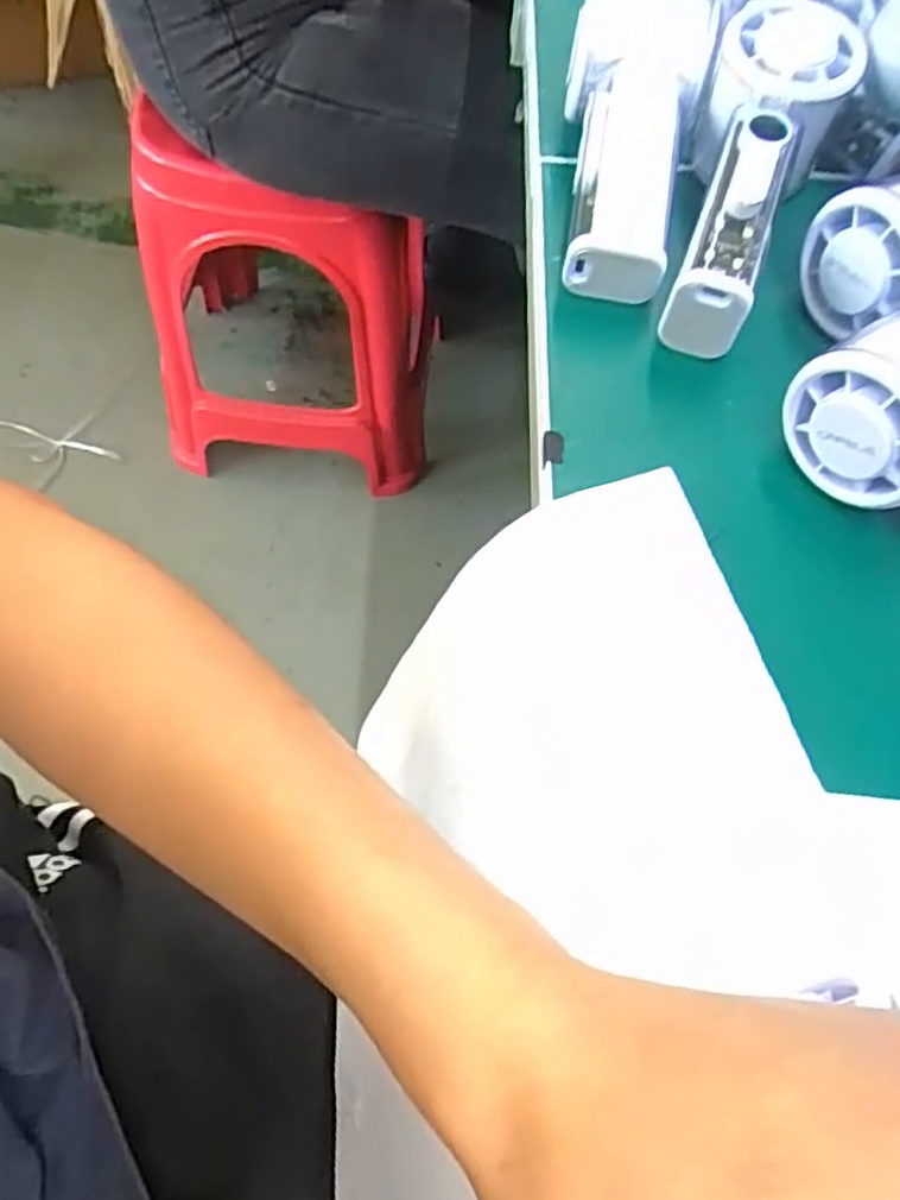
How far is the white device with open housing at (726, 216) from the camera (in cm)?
32.4
